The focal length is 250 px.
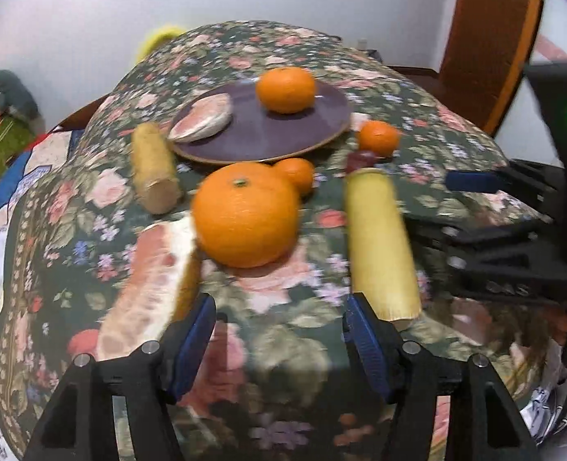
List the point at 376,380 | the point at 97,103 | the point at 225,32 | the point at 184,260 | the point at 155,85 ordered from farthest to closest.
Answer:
1. the point at 97,103
2. the point at 225,32
3. the point at 155,85
4. the point at 184,260
5. the point at 376,380

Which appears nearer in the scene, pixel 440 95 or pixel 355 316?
pixel 355 316

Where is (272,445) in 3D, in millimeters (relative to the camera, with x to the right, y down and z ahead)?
(-6, 107, 92)

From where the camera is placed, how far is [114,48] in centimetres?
84.5

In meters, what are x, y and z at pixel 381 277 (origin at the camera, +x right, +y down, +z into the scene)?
(0.049, 0.023, 0.119)

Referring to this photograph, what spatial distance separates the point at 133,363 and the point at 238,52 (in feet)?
1.761

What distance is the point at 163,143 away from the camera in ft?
0.646

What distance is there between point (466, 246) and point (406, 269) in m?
0.035

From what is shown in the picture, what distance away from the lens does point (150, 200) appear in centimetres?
16.9

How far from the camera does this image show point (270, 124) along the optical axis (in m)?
0.246

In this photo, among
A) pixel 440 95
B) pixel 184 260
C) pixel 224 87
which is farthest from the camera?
pixel 440 95

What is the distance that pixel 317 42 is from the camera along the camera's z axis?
46.2 cm

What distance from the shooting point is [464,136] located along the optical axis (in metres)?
0.271

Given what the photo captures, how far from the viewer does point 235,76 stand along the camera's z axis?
1.166 feet

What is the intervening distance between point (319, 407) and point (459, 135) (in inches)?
14.18

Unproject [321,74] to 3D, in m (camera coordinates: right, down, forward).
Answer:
(0.061, -0.249, 0.345)

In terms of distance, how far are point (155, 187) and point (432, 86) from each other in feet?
7.656

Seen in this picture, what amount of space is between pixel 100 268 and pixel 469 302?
0.263 metres

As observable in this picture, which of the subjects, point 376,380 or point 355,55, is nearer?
point 376,380

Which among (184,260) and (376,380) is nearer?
(376,380)

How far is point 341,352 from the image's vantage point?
0.123 m

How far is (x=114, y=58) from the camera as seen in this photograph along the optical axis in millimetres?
889

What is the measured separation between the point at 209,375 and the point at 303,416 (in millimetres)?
54
